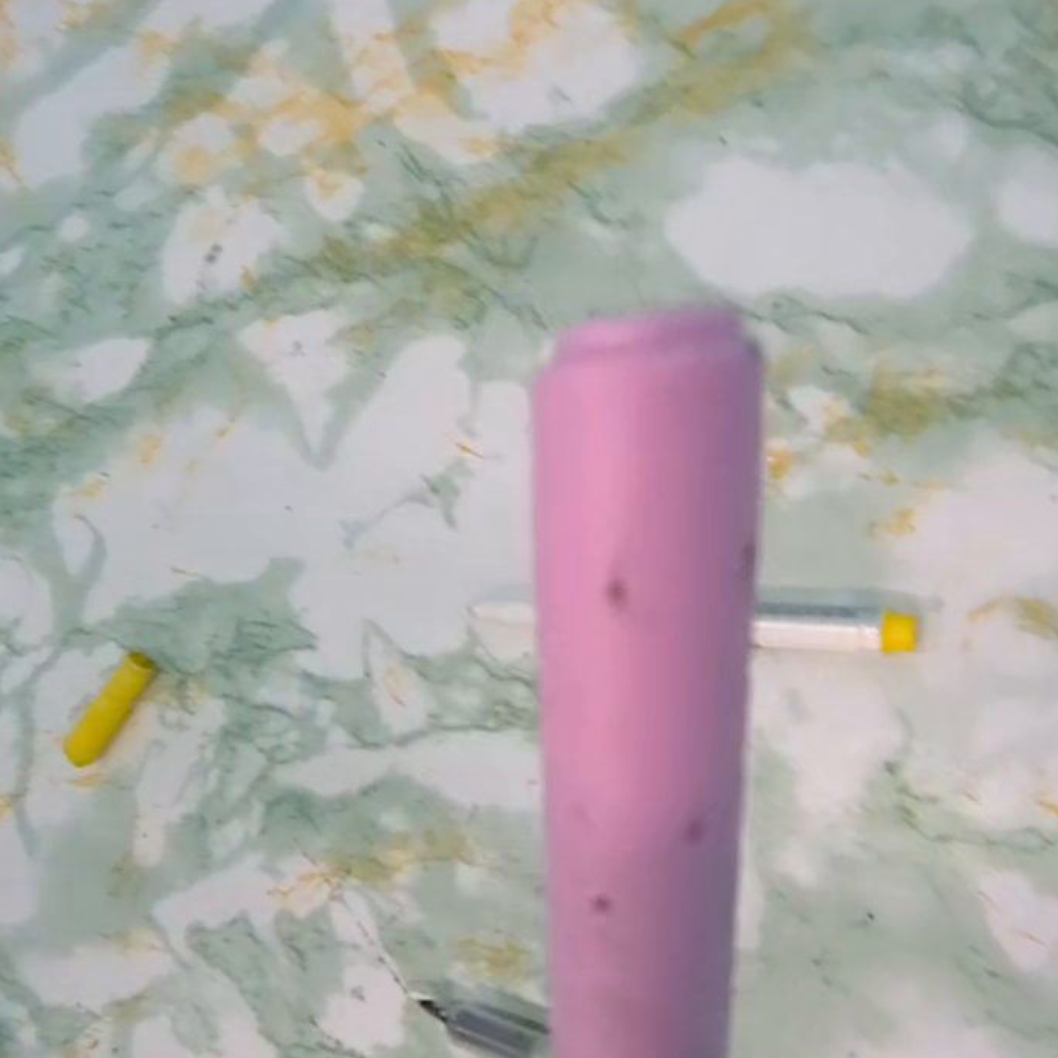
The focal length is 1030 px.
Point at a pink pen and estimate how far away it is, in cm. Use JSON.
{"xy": [650, 382], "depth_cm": 5.3}
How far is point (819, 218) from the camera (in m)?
0.284
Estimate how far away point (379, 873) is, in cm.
31.1
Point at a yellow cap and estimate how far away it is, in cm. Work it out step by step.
Position in the image: (135, 673)
Edges: (72, 763), (147, 658)
Size in pixels = sqrt((147 - 72)**2 + (763 - 658)**2) = 129 px
Physical size ~ 4.4 cm
Distance = focal length * physical size / size in pixels = 1030 * 4.4 / 129 = 35.1 cm
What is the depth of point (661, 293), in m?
0.302
